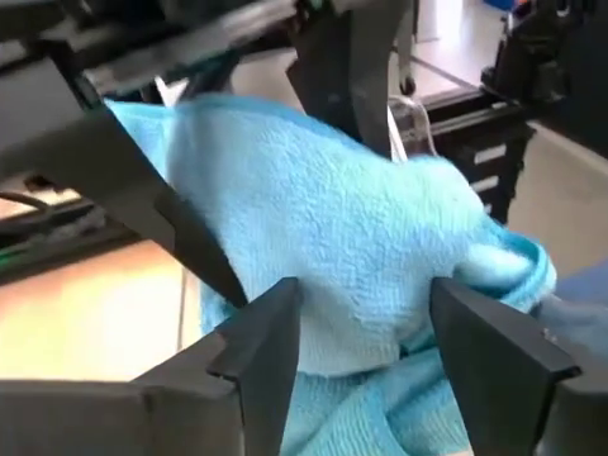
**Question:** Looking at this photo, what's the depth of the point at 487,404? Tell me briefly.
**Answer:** 7.5 centimeters.

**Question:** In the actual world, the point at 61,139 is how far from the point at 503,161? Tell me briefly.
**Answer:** About 48.8 centimeters.

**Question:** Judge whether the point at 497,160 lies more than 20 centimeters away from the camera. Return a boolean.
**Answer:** True

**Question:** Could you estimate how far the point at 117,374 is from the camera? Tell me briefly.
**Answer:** Estimated at 26.8 centimeters.

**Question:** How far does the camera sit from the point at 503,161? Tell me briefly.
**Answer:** Its depth is about 47.7 centimeters.

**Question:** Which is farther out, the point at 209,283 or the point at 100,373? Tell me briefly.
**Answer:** The point at 100,373 is further away.

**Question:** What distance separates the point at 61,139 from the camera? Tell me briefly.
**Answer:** Somewhere near 9.0 centimeters.

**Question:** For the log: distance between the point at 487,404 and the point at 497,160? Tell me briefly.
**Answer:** Around 45.8 centimeters, point to point.

